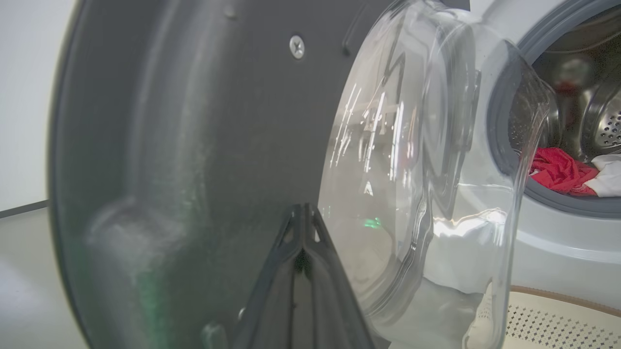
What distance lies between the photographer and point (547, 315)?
40.0 cm

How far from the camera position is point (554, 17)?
10.49 inches

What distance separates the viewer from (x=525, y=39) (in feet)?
0.957

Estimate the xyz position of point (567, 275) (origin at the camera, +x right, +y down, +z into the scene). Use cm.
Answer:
(44.3, 18.3, 37.8)

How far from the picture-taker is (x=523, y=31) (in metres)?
0.289

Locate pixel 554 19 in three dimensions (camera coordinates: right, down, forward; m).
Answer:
(0.301, -0.186, 0.267)

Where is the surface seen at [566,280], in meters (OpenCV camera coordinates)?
(0.446, 0.195, 0.382)

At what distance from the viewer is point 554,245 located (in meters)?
0.381

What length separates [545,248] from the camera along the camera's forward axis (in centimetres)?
38.5

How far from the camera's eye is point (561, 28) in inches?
10.53

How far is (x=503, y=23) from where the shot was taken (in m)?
0.293

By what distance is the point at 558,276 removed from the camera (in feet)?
1.271
